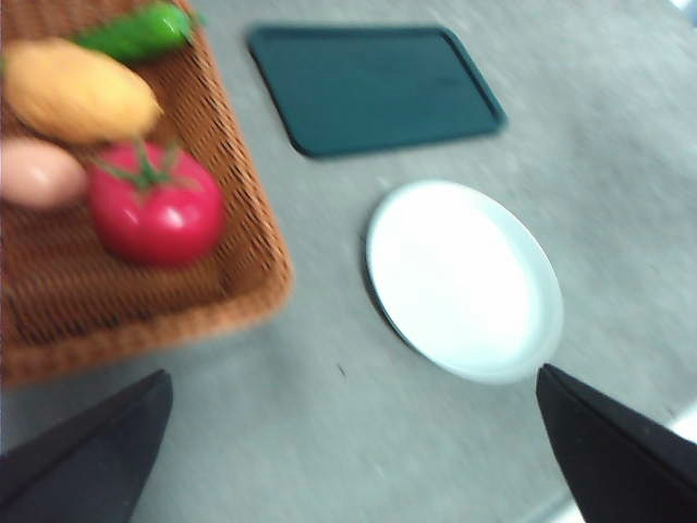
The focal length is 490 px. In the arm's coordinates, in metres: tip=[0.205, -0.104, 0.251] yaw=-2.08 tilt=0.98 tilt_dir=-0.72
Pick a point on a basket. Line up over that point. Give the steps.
Basket: at (235, 274)
Going straight down, the gripper lands at: (248, 510)
Error right in the picture ≈ -0.030 m
Error up in the picture ≈ 0.147 m
Picture right, in the arm's axes = (cos(yaw), sin(yaw)) = (cos(-2.08), sin(-2.08)) = (-0.487, -0.873)
Picture up, in the arm's axes = (-sin(yaw), cos(yaw)) = (0.873, -0.487)
Move = error right * picture right + error up * picture up = -0.030 * (-0.487, -0.873) + 0.147 * (0.873, -0.487) = (0.143, -0.045) m
Target = tip + move = (0.205, -0.104) + (0.143, -0.045) = (0.348, -0.149) m
Length of the move = sqrt(0.143^2 + (-0.045)^2) = 0.150 m
Lined up to begin with (within 0.02 m)? 0.150 >= 0.02, so no
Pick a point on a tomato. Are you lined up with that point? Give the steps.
Tomato: at (155, 206)
Going straight down, the gripper lands at: (248, 510)
Error right in the picture ≈ -0.083 m
Error up in the picture ≈ 0.149 m
Picture right, in the arm's axes = (cos(yaw), sin(yaw)) = (cos(-2.08), sin(-2.08)) = (-0.487, -0.873)
Picture up, in the arm's axes = (-sin(yaw), cos(yaw)) = (0.873, -0.487)
Move = error right * picture right + error up * picture up = -0.083 * (-0.487, -0.873) + 0.149 * (0.873, -0.487) = (0.170, 0.000) m
Target = tip + move = (0.205, -0.104) + (0.170, 0.000) = (0.375, -0.104) m
Length of the move = sqrt(0.170^2 + 0.000^2) = 0.170 m
Lined up (within 0.02 m)? 0.170 >= 0.02, so no
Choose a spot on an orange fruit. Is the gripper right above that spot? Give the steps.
Orange fruit: at (78, 93)
Going straight down, the gripper lands at: (248, 510)
Error right in the picture ≈ -0.148 m
Error up in the picture ≈ 0.232 m
Picture right, in the arm's axes = (cos(yaw), sin(yaw)) = (cos(-2.08), sin(-2.08)) = (-0.487, -0.873)
Picture up, in the arm's axes = (-sin(yaw), cos(yaw)) = (0.873, -0.487)
Move = error right * picture right + error up * picture up = -0.148 * (-0.487, -0.873) + 0.232 * (0.873, -0.487) = (0.275, 0.016) m
Target = tip + move = (0.205, -0.104) + (0.275, 0.016) = (0.480, -0.088) m
Length of the move = sqrt(0.275^2 + 0.016^2) = 0.275 m
Lined up (within 0.02 m)? 0.275 >= 0.02, so no
